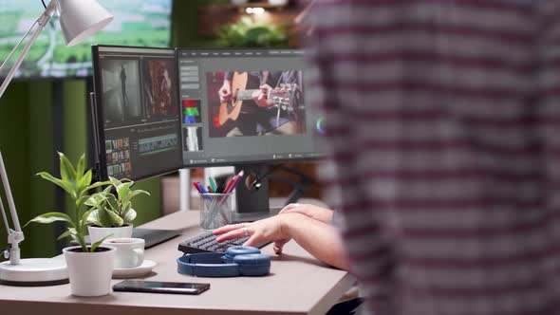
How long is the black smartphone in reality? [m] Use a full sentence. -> The physical length of the black smartphone comes to roughly 0.18 metres.
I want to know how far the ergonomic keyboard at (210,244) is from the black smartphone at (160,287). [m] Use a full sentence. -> A string stretched from the ergonomic keyboard at (210,244) to the black smartphone at (160,287) would measure 0.33 metres.
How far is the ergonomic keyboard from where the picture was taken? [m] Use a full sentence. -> The range from the camera to the ergonomic keyboard is 2.85 metres.
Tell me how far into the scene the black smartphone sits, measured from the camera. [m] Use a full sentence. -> Relative to the camera, the black smartphone sits at a depth of 2.54 metres.
